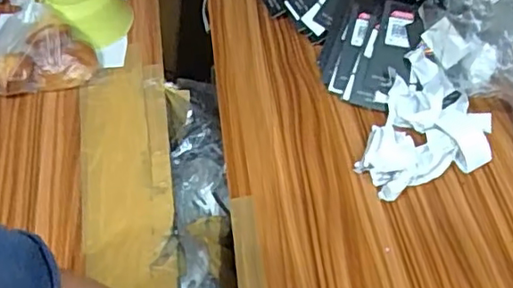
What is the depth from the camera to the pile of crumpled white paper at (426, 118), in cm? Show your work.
Edge pixels: (466, 95), (374, 187)
Physical size parallel to the image plane: about 14.2 cm
Apparent size = sqrt((466 - 374)^2 + (187 - 95)^2) = 130 px
Focal length: about 590 px
Depth = focal length * physical size / apparent size = 590 * 14.2 / 130 = 64.4 cm
